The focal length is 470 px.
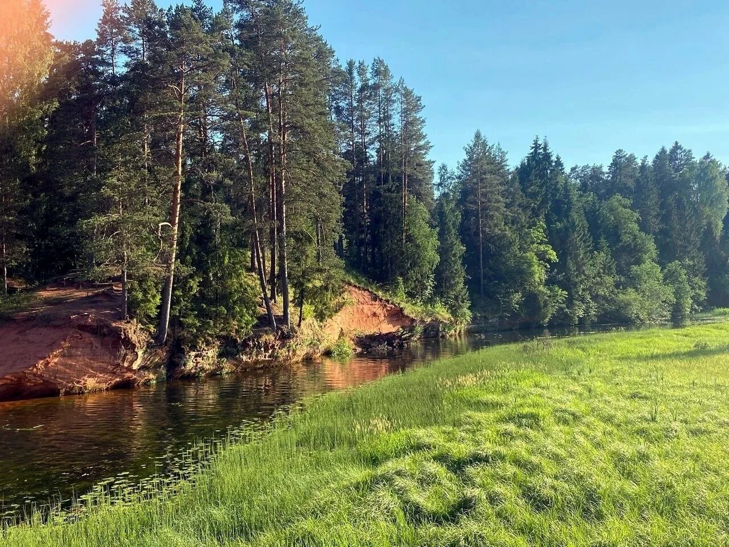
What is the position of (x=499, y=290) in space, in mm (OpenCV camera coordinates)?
(17727, 2202, 61438)

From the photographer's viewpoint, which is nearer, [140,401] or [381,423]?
[381,423]

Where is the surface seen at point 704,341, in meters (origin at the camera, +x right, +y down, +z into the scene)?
(17.42, 3.48, 24.00)

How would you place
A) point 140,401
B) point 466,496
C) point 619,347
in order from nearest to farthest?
point 466,496 < point 140,401 < point 619,347

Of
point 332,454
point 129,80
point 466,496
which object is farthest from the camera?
point 129,80

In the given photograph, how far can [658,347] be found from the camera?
2322cm

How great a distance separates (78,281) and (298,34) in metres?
21.2

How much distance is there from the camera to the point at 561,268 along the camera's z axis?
6781 cm

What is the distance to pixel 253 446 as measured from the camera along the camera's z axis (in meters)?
11.4

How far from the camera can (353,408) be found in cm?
1421

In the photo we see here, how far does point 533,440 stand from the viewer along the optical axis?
8.94m

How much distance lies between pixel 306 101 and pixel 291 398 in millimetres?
22485

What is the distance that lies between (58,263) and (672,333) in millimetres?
40517

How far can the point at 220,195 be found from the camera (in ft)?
108

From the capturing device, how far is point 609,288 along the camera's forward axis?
2613 inches

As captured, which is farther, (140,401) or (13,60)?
(13,60)

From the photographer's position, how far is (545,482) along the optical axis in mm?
7062

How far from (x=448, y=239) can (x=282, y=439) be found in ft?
154

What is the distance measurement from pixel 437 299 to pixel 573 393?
39.8 meters

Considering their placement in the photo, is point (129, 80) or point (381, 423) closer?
point (381, 423)

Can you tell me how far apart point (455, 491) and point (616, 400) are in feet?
23.1

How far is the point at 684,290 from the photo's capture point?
69.1m

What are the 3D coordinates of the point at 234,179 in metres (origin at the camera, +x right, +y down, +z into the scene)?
(-9.21, -6.70, 33.31)
